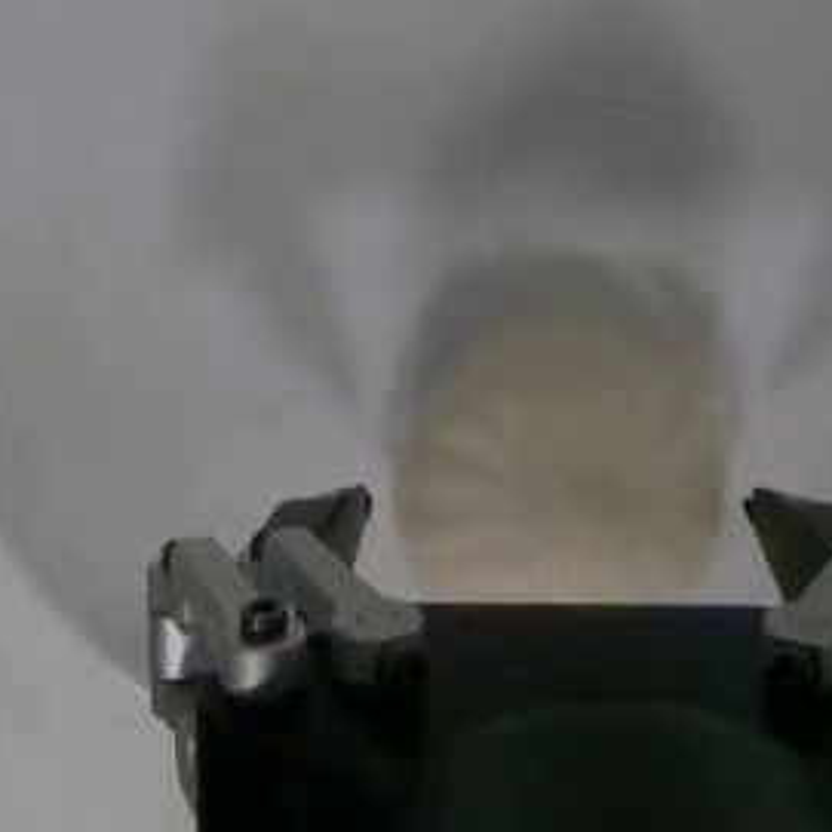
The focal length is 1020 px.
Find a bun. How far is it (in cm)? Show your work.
Position in the image: (566, 425)
Opposite edges: (397, 426), (732, 432)
Span in the image = √((732 - 397)² + (432 - 426)²) = 335 px
True span ≈ 8.6 cm
Distance = focal length × true span / span in the image = 1020 × 8.6 / 335 = 26.2 cm
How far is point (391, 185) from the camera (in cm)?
25.5
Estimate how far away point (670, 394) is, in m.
0.262
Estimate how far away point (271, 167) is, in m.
0.252
